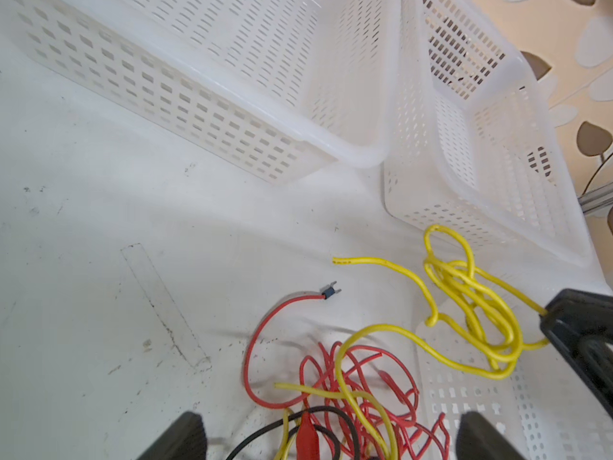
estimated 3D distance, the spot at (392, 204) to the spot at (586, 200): 69.8 cm.
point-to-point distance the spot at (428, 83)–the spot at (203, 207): 21.8 cm.
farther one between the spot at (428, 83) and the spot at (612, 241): The spot at (612, 241).
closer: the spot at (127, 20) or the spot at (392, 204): The spot at (127, 20).
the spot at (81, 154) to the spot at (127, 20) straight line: 10.6 cm.
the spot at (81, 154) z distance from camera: 22.5 cm.
